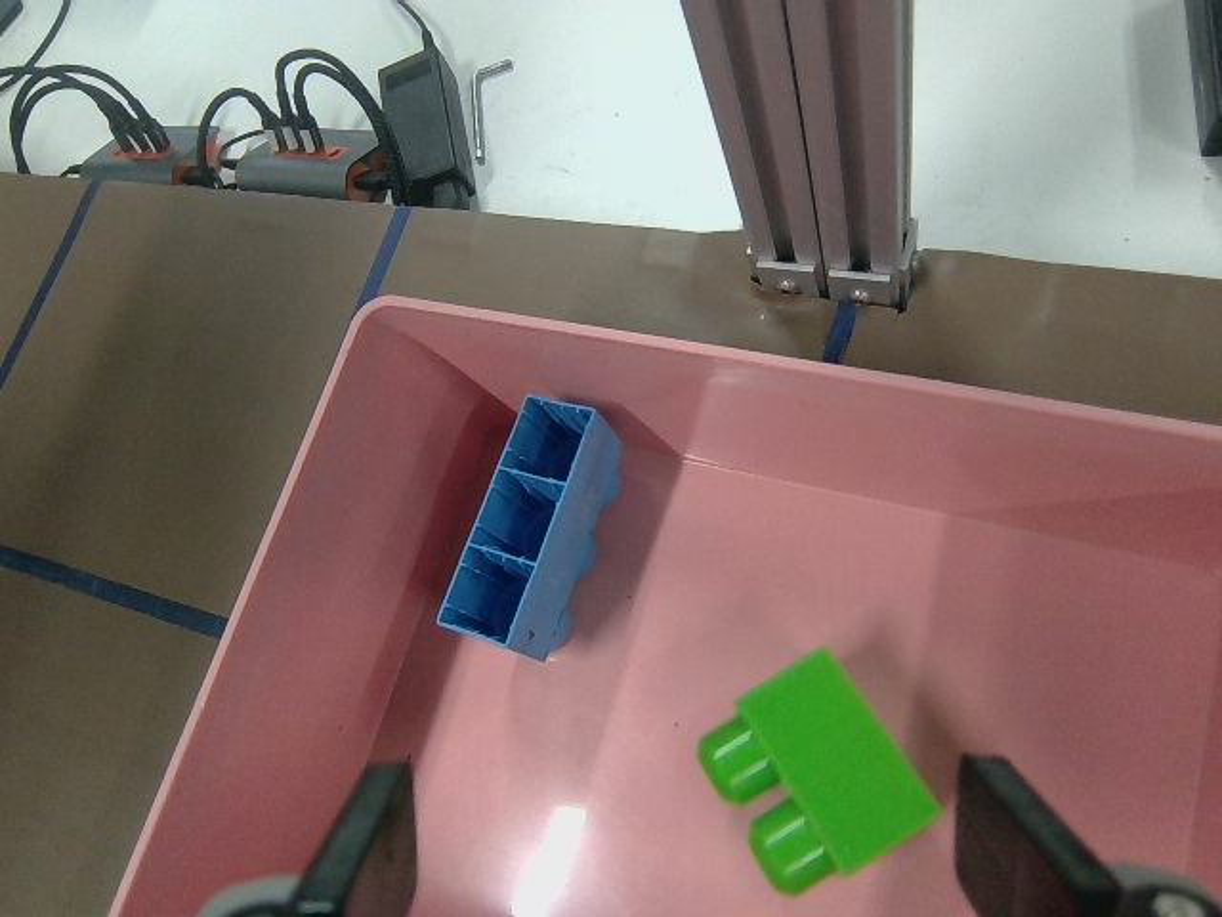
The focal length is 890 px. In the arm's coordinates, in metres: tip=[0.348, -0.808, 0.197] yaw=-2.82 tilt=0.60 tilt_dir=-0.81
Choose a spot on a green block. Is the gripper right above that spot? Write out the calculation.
Green block: at (804, 734)
Going straight down, the gripper lands at: (785, 811)
Offset right in the image ≈ 0.009 m
Offset up in the image ≈ 0.023 m
Image right, in the arm's axes = (cos(yaw), sin(yaw)) = (cos(-2.82), sin(-2.82)) = (-0.949, -0.316)
Image up, in the arm's axes = (-sin(yaw), cos(yaw)) = (0.316, -0.949)
Move = offset right × image right + offset up × image up = 0.009 × (-0.949, -0.316) + 0.023 × (0.316, -0.949) = (-0.001, -0.025) m
Goal = tip + move = (0.348, -0.808) + (-0.001, -0.025) = (0.347, -0.833) m
Distance to move = √((-0.001)² + (-0.025)²) = 0.025 m
Lined up (within 0.02 m)? 0.025 ≥ 0.02, so no
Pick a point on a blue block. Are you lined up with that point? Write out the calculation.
Blue block: at (562, 430)
Going straight down, the gripper lands at: (785, 811)
Offset right in the image ≈ -0.077 m
Offset up in the image ≈ 0.149 m
Image right, in the arm's axes = (cos(yaw), sin(yaw)) = (cos(-2.82), sin(-2.82)) = (-0.949, -0.316)
Image up, in the arm's axes = (-sin(yaw), cos(yaw)) = (0.316, -0.949)
Move = offset right × image right + offset up × image up = -0.077 × (-0.949, -0.316) + 0.149 × (0.316, -0.949) = (0.120, -0.117) m
Goal = tip + move = (0.348, -0.808) + (0.120, -0.117) = (0.468, -0.925) m
Distance to move = √(0.120² + (-0.117)²) = 0.168 m
Lined up (within 0.02 m)? 0.168 ≥ 0.02, so no
